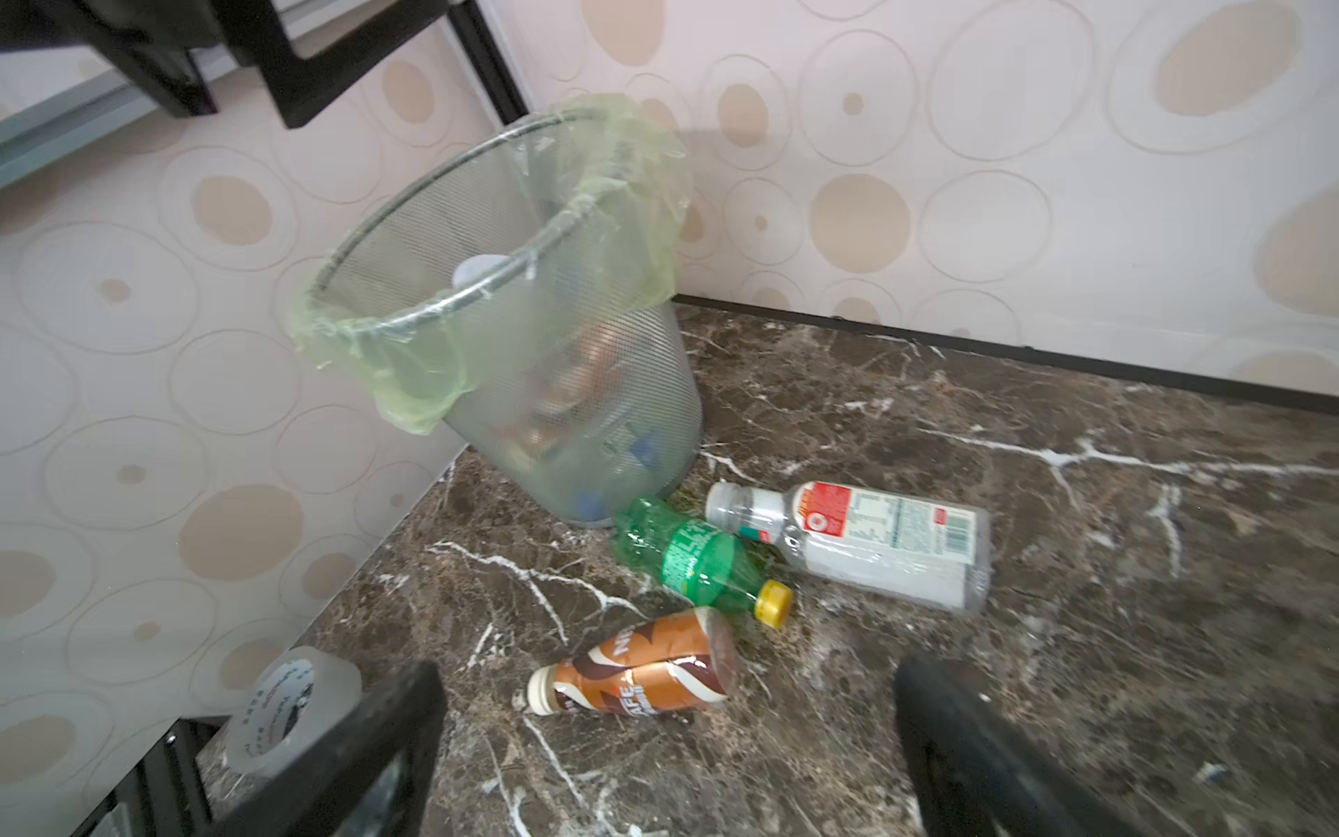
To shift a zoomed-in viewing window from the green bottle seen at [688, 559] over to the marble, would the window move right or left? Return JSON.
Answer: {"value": "right"}
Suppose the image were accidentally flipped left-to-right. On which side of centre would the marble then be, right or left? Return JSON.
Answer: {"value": "left"}
